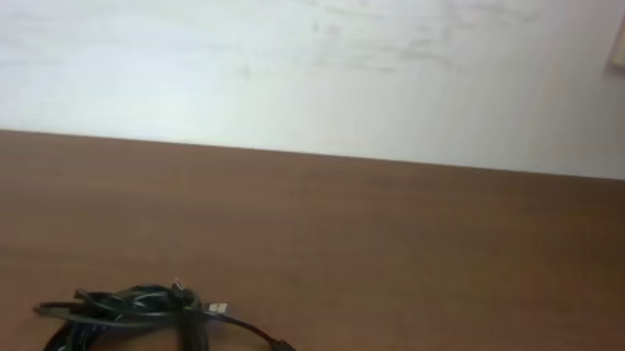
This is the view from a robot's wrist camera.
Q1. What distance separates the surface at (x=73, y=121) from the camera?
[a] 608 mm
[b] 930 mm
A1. [a]

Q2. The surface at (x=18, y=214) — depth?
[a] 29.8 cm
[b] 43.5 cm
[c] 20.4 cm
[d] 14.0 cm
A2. [b]

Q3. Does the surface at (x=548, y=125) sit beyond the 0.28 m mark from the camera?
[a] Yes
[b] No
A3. [a]

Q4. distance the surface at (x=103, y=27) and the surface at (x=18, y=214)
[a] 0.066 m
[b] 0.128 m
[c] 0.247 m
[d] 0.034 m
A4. [c]

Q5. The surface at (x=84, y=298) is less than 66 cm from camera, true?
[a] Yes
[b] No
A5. [a]

